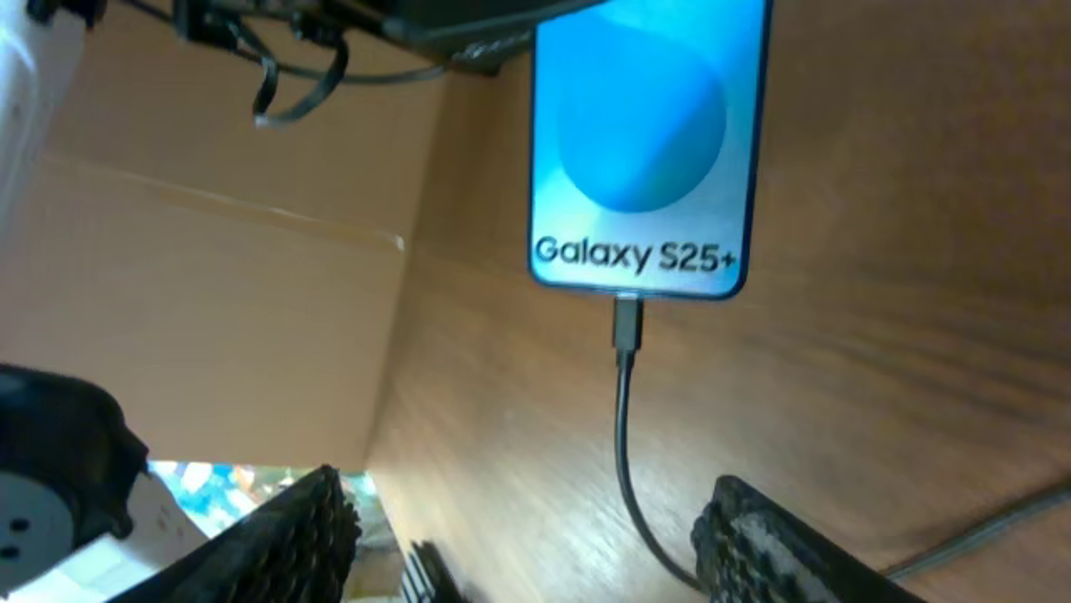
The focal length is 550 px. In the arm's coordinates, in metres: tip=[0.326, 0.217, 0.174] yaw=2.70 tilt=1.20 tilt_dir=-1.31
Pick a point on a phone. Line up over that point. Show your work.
Phone: pixel (648, 74)
Spot straight below the gripper: (1003, 504)
Error right in the image ≈ -0.009 m
Error up in the image ≈ 0.125 m
Image right, in the arm's axes = (cos(yaw), sin(yaw)) = (cos(2.70), sin(2.70)) = (-0.904, 0.427)
Image up, in the arm's axes = (-sin(yaw), cos(yaw)) = (-0.427, -0.904)
Move = error right × image right + error up × image up = -0.009 × (-0.904, 0.427) + 0.125 × (-0.427, -0.904) = (-0.045, -0.117) m
Target = tip + move = (0.326, 0.217) + (-0.045, -0.117) = (0.281, 0.100) m
Length of the move = √((-0.045)² + (-0.117)²) = 0.125 m
Lined up before the move (within 0.02 m)? 0.125 ≥ 0.02, so no
